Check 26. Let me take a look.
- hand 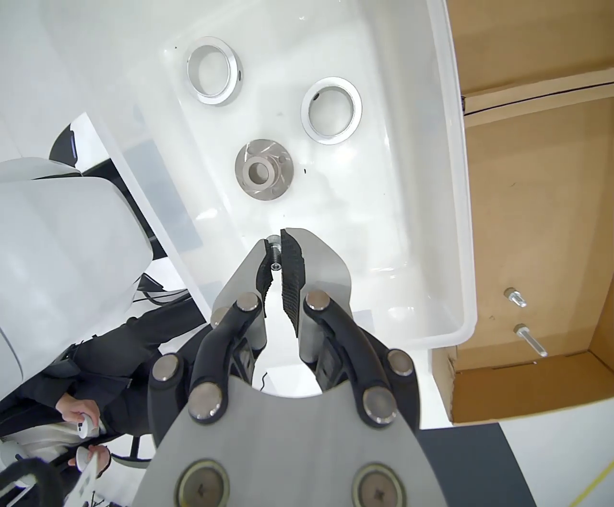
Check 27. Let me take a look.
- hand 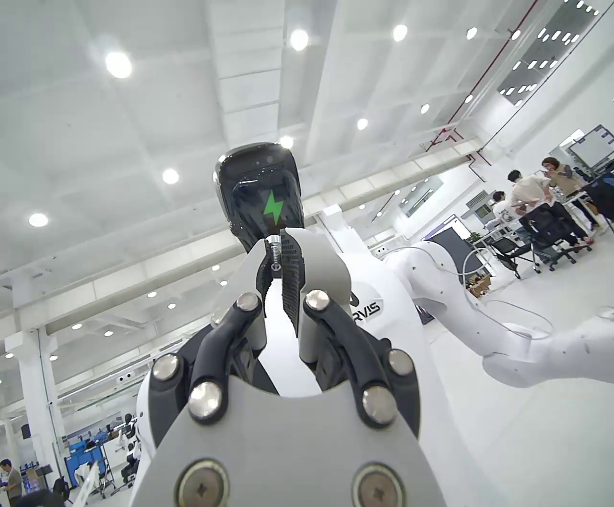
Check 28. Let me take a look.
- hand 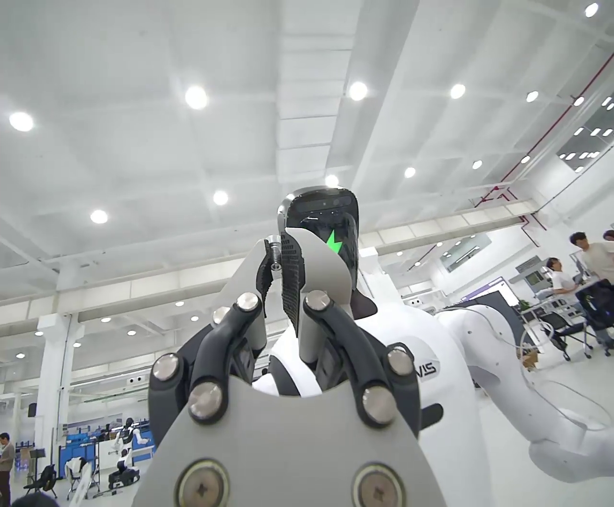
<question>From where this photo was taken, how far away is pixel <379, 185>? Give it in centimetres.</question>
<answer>407.0cm.</answer>
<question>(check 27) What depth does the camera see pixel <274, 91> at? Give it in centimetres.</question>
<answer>294.0cm.</answer>
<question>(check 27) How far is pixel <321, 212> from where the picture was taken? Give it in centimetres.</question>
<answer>464.4cm.</answer>
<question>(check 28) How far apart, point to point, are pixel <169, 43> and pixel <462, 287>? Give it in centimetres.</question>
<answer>684.5cm.</answer>
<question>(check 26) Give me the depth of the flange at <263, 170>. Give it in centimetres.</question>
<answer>20.6cm.</answer>
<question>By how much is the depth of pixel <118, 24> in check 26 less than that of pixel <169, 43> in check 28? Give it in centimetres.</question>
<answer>193.7cm.</answer>
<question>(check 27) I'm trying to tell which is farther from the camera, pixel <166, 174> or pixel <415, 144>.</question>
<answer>Pixel <415, 144>.</answer>
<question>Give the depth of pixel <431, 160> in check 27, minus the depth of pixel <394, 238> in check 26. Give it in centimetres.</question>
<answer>496.9cm.</answer>
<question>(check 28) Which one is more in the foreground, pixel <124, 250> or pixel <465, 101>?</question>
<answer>Pixel <465, 101>.</answer>
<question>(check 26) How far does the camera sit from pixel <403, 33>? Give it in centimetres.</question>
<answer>12.8cm.</answer>
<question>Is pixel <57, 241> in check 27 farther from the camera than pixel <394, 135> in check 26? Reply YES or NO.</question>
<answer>YES.</answer>
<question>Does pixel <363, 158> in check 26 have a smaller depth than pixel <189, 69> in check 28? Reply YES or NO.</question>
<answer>YES.</answer>
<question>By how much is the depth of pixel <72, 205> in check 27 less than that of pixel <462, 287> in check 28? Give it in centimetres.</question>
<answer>230.7cm.</answer>
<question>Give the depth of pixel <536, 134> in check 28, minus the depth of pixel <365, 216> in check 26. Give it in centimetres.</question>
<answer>352.2cm.</answer>
